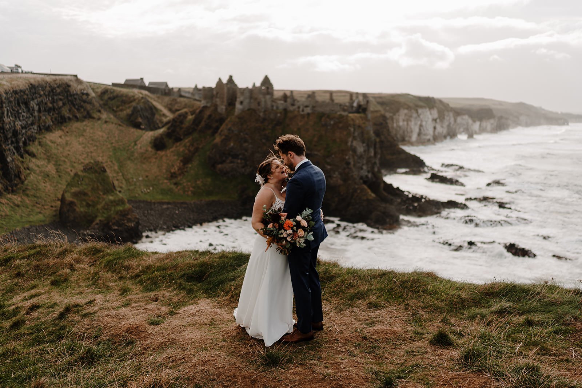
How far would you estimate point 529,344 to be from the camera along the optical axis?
518 cm

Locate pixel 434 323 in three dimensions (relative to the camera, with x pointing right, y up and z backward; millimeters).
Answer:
(2530, -2281, -6125)

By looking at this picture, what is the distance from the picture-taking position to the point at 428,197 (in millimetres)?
44125

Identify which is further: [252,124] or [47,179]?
[252,124]

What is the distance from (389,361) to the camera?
4.95 m

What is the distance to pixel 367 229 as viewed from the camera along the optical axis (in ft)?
114

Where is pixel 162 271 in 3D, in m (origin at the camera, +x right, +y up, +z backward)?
(-3.22, -1.95, -8.73)

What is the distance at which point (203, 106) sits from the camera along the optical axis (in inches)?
1922

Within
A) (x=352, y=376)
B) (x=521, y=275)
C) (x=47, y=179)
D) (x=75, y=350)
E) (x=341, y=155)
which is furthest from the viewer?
(x=341, y=155)

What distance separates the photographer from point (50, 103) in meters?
42.9

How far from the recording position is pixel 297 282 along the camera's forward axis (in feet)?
17.4

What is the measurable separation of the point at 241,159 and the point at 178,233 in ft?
49.7

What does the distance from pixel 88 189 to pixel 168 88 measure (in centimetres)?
5362

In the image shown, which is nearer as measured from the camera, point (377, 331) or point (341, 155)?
point (377, 331)

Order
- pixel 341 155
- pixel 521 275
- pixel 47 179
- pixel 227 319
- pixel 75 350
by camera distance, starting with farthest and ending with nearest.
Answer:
1. pixel 341 155
2. pixel 47 179
3. pixel 521 275
4. pixel 227 319
5. pixel 75 350

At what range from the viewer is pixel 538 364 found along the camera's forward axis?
4.34m

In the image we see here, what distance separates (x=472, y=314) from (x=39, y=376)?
6991 millimetres

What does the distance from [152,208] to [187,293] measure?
29660 mm

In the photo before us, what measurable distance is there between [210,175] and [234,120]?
8155 millimetres

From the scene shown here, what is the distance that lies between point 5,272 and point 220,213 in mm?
28219

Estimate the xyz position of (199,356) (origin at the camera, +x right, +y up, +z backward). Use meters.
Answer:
(-1.35, -2.39, -5.13)

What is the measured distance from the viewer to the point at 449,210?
39.2m

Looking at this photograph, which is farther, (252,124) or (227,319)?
(252,124)
